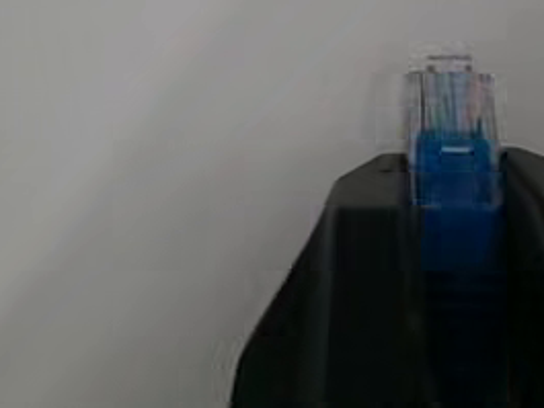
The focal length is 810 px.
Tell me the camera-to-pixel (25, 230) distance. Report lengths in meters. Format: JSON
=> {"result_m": 0.114}
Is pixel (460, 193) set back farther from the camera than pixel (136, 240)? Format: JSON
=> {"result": false}
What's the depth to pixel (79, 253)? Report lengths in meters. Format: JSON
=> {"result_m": 0.111}
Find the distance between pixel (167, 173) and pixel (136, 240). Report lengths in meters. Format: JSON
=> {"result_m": 0.010}
